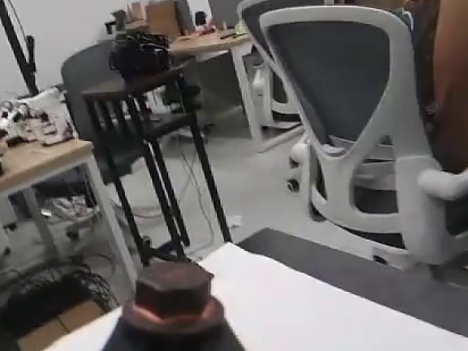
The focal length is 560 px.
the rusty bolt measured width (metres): 0.014
